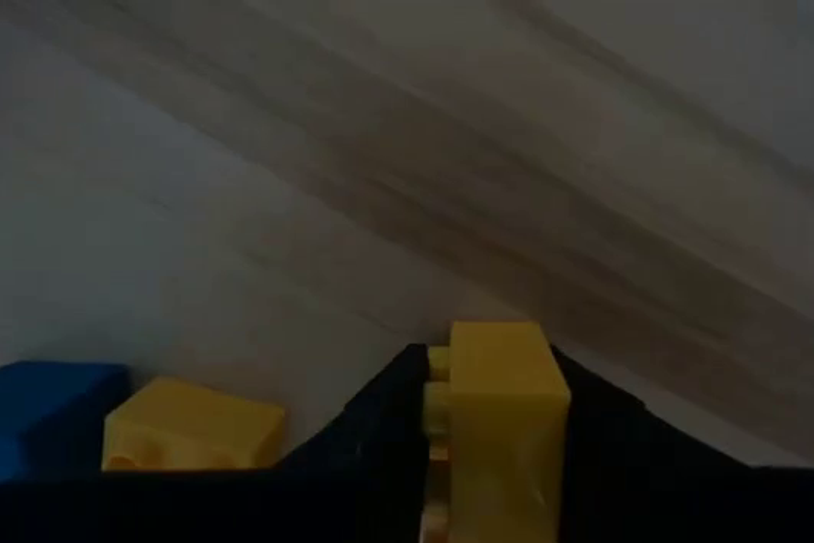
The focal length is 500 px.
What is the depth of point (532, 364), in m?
0.087
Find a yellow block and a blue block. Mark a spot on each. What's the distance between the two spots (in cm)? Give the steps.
Yellow block: pixel (505, 422), depth ≈ 7.8 cm
Blue block: pixel (16, 422), depth ≈ 9.2 cm
Difference in the image plane ≈ 9.0 cm
Depth difference = 9.2 - 7.8 = 1.4 cm
Straight-line distance = √(difference in the image plane² + depth difference²) = √(9.0² + 1.4²) = 9.1 cm
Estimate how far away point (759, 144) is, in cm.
9.2
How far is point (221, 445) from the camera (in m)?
0.099
